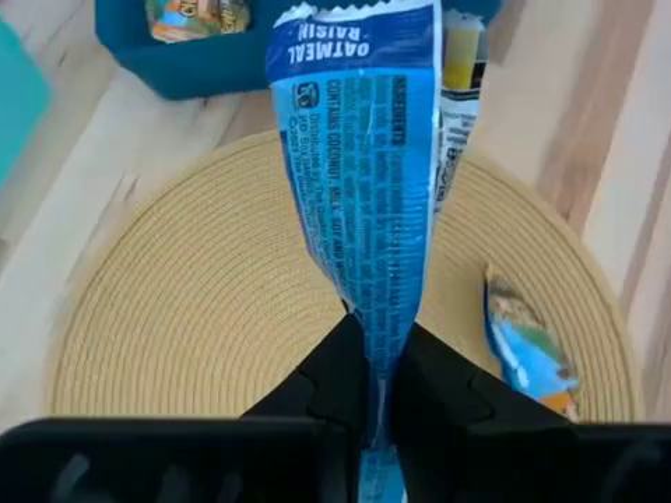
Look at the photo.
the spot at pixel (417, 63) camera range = 7.1 centimeters
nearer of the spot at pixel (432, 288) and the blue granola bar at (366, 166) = The blue granola bar at (366, 166)
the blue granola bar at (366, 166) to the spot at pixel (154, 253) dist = 26.1 centimeters
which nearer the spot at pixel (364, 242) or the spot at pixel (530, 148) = The spot at pixel (364, 242)
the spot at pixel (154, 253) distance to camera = 30.5 centimeters
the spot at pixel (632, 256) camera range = 30.1 centimeters
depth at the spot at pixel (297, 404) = 6.3 centimeters
